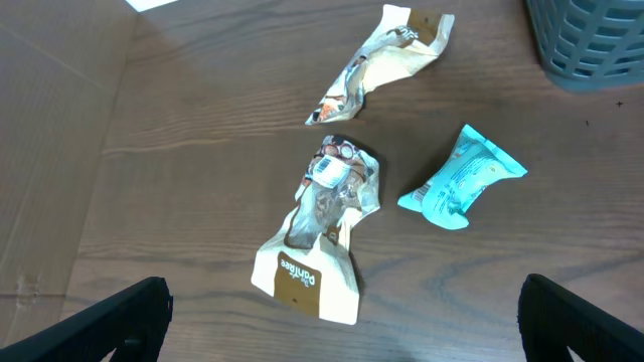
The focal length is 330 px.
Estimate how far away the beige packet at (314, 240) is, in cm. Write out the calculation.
Actual size ≈ 22.1 cm
Edges: (301, 310), (336, 136)
Apparent size = √((336 − 301)² + (310 − 136)²) = 177 px
Depth = focal length × actual size ÷ apparent size = 330 × 22.1 ÷ 177 = 41.2 cm
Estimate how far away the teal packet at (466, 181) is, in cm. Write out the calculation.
Actual size ≈ 11.4 cm
Edges: (430, 222), (497, 147)
Apparent size = √((497 − 430)² + (222 − 147)²) = 101 px
Depth = focal length × actual size ÷ apparent size = 330 × 11.4 ÷ 101 = 37.2 cm
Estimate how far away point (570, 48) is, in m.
0.314
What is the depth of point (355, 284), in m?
0.373
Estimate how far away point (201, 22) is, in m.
0.638
